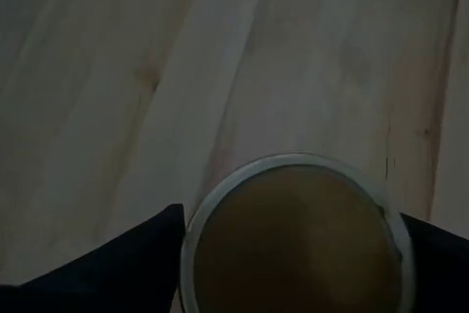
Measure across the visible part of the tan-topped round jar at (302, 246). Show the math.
Actual size: about 5.8 cm
Edges: (182, 246), (411, 246)
Size in pixels = 411 - 182 = 229 px
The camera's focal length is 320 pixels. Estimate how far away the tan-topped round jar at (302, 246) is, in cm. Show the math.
Depth = focal length * actual size / size in pixels = 320 * 5.8 / 229 = 8.1 cm
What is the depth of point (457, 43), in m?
0.221
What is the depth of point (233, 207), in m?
0.083
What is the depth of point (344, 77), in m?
0.210
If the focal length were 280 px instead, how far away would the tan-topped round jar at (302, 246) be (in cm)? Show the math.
Depth = focal length * actual size / size in pixels = 280 * 5.8 / 229 = 7.1 cm
